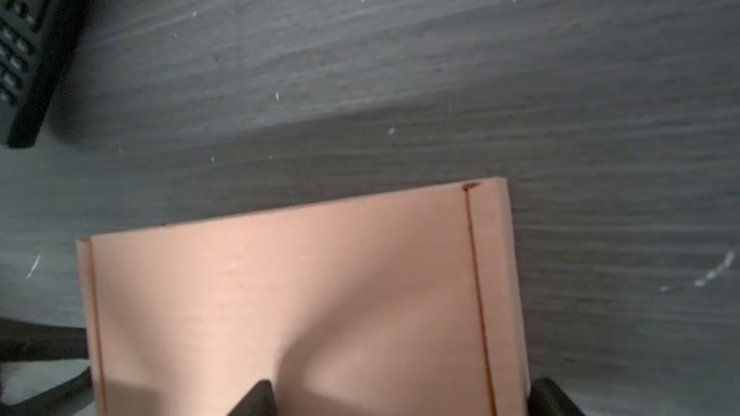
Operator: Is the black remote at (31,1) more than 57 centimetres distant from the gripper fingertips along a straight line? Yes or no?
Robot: no
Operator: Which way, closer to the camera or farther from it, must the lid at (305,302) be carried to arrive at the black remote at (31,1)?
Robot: farther
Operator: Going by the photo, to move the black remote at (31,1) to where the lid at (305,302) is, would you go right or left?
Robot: right
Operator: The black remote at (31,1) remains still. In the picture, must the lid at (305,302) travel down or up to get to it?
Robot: up
